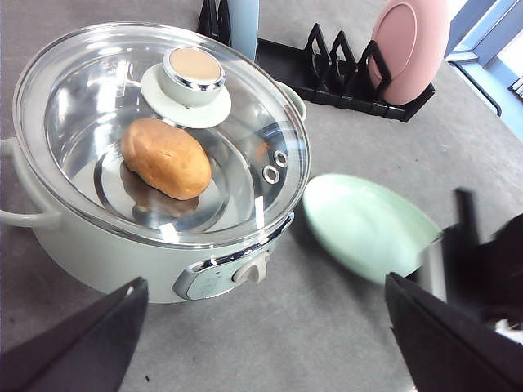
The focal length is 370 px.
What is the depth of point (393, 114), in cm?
70.6
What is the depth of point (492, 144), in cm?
81.2
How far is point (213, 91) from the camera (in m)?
0.282
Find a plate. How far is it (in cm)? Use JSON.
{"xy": [371, 229], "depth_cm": 53.2}
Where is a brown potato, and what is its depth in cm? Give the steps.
Position in the image: (169, 159)
Opposite edges: (124, 134), (209, 181)
Apparent span = sqrt((209 - 124)^2 + (181 - 134)^2) = 97 px
Physical span ≈ 8.9 cm
Distance = focal length * physical span / apparent span = 370 * 8.9 / 97 = 33.9 cm
